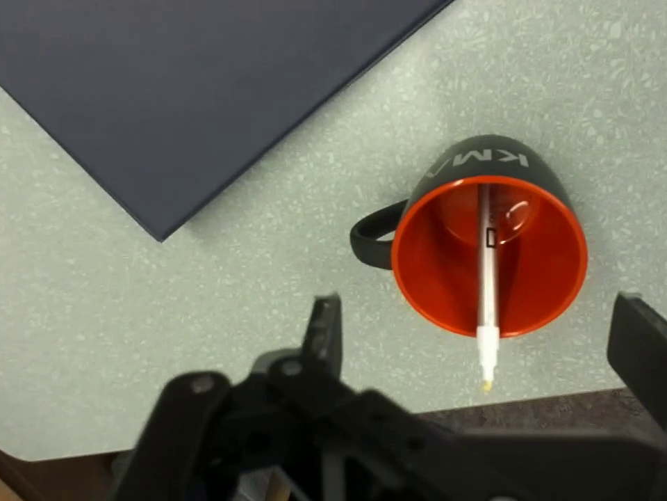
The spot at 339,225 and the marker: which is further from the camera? spot at 339,225
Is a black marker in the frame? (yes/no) No.
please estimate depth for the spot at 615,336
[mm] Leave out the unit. 152
